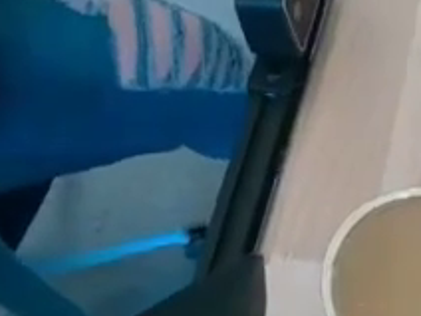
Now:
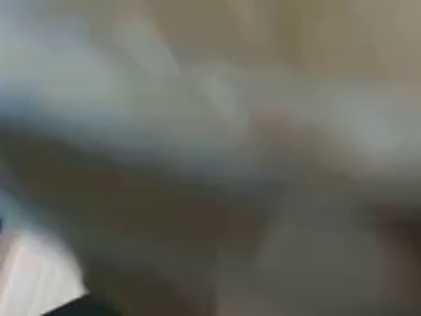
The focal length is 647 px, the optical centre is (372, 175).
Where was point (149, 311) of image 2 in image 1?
on the gripper
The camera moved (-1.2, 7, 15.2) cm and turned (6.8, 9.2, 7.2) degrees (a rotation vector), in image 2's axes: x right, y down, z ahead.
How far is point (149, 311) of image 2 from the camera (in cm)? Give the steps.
Same point in image 1: it moves with the camera, so can't triangulate
Depth ≈ 8.8 cm
